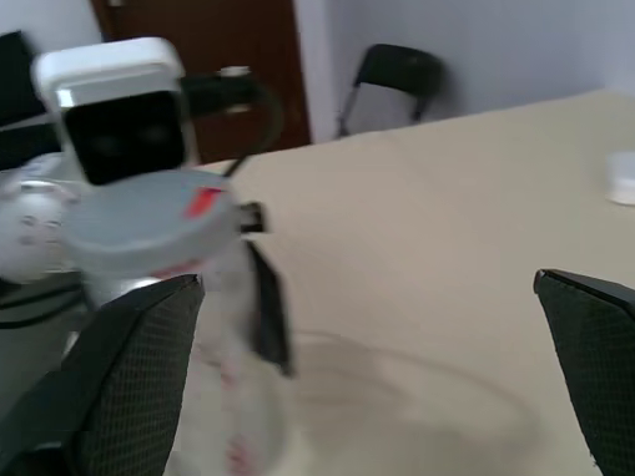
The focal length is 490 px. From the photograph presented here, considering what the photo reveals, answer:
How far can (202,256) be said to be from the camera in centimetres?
15.0

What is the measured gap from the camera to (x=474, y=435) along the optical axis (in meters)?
0.278

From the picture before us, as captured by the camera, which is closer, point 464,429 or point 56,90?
point 56,90

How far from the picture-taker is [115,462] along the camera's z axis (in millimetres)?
63

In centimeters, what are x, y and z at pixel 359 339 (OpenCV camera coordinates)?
(3.1, 7.4, 35.4)

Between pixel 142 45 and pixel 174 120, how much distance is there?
0.028m

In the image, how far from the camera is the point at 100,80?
15.8cm

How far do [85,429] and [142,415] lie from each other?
0.045 feet

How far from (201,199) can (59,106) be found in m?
0.055

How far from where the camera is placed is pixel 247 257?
0.578ft

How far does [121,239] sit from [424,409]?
0.736 ft

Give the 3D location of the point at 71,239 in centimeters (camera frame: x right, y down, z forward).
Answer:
(-7.7, 0.1, 15.4)

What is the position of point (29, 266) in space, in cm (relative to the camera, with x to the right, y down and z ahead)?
(-15.4, 1.5, 26.4)

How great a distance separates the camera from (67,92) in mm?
165

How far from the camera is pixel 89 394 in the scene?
0.061 m

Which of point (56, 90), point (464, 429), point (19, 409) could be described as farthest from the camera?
point (464, 429)

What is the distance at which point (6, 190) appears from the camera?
0.249 meters

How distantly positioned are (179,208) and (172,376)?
8.0cm

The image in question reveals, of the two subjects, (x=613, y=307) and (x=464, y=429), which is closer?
(x=613, y=307)

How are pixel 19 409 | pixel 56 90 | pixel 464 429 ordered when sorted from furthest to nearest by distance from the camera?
pixel 464 429
pixel 56 90
pixel 19 409

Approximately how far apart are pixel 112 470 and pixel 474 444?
0.256 meters

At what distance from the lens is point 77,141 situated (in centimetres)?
16.6
